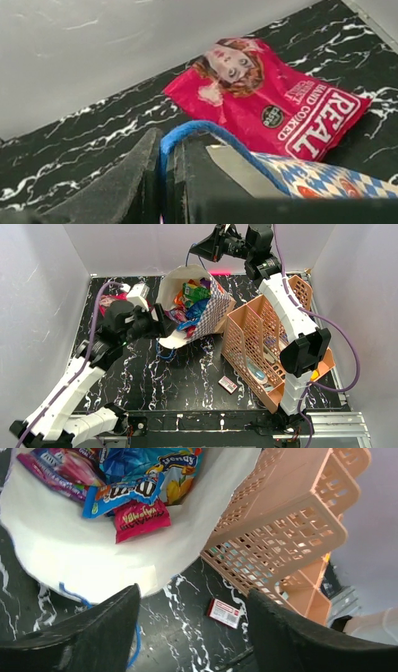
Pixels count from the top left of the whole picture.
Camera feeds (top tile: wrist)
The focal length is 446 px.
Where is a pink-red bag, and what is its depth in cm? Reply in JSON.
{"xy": [277, 103], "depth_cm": 60.9}
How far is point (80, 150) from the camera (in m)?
0.767
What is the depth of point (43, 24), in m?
0.743
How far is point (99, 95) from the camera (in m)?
0.842
